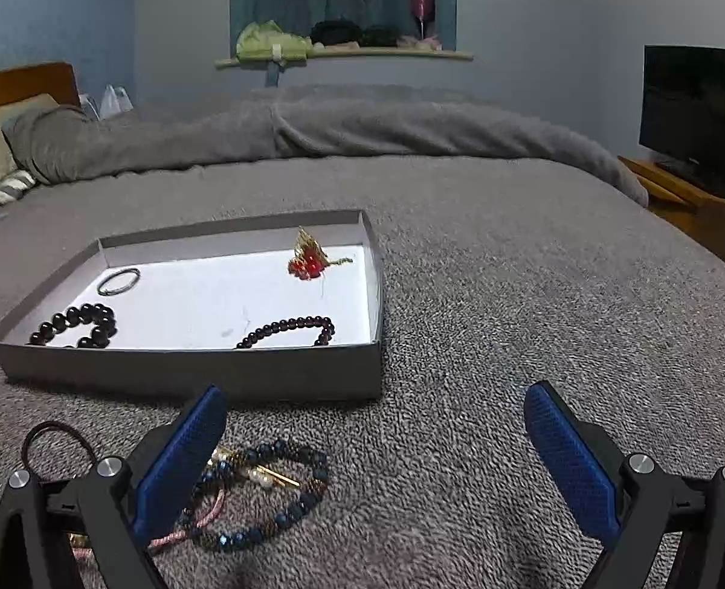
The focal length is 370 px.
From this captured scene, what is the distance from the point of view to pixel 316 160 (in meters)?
0.70

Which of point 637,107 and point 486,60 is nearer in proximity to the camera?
point 637,107

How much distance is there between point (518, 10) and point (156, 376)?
2.61 metres

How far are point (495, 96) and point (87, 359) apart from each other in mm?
2483

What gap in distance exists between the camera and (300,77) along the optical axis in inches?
79.34

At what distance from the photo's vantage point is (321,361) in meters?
0.17

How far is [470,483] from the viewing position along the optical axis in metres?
0.14

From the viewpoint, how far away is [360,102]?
749 mm

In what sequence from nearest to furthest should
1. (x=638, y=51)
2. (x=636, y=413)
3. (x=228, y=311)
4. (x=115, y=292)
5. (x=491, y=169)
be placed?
(x=636, y=413)
(x=228, y=311)
(x=115, y=292)
(x=491, y=169)
(x=638, y=51)

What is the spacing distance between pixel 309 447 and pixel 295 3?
3037mm

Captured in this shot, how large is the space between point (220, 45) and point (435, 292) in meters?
2.46

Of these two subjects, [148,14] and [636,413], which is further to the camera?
[148,14]

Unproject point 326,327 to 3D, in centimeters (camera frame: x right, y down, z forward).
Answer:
(-2.3, 2.1, 23.4)

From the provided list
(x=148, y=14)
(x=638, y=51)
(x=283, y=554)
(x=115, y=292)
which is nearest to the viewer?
(x=283, y=554)

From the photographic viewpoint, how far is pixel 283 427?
0.17m

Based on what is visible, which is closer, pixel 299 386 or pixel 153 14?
pixel 299 386

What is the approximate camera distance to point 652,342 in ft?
0.64

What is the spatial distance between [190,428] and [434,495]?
10.4 cm

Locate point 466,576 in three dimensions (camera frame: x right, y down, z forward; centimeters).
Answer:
(3.9, 10.9, 10.9)

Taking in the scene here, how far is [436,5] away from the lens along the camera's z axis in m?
1.92

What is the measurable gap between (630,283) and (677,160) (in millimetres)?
1235

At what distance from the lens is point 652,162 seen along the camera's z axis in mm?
1046

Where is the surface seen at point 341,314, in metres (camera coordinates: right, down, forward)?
(-0.014, 0.013, 0.248)
